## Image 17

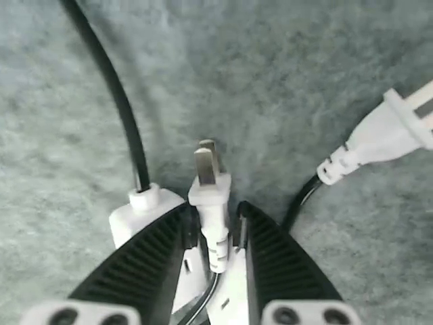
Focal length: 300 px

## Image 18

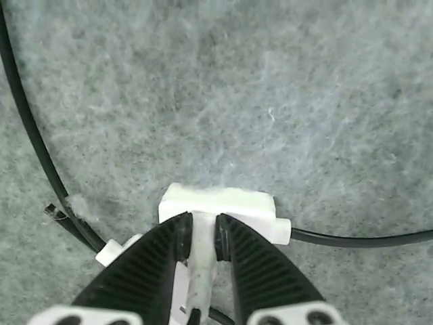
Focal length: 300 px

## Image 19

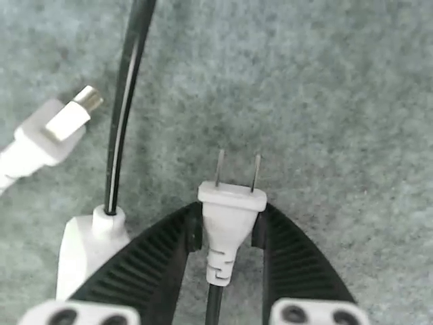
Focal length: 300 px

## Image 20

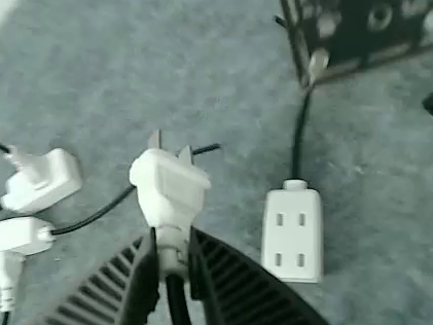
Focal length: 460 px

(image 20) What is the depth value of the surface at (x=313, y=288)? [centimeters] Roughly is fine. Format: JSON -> {"estimate_cm": 25}
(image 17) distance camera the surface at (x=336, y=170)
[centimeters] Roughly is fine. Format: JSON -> {"estimate_cm": 12}
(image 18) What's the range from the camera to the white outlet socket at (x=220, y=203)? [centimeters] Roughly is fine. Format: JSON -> {"estimate_cm": 13}
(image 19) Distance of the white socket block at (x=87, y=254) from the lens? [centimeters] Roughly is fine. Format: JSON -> {"estimate_cm": 12}
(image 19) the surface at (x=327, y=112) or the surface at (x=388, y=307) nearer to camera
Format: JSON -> {"estimate": "surface at (x=327, y=112)"}
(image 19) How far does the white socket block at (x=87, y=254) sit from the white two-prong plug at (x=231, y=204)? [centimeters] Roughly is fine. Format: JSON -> {"estimate_cm": 6}
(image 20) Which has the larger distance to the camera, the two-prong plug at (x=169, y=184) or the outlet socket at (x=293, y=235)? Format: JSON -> {"estimate": "outlet socket"}
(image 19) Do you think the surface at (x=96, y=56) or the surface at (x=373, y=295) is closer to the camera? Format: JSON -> {"estimate": "surface at (x=96, y=56)"}
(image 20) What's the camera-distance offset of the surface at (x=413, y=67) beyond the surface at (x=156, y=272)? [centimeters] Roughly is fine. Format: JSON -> {"estimate_cm": 16}
